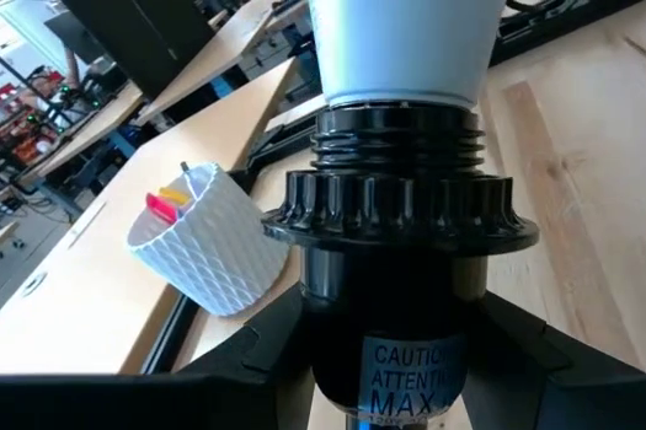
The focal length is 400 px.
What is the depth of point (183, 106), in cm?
221.8
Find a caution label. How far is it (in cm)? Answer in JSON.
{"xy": [414, 370], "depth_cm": 7.8}
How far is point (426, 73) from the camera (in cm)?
7.4
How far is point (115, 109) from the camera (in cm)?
274.9
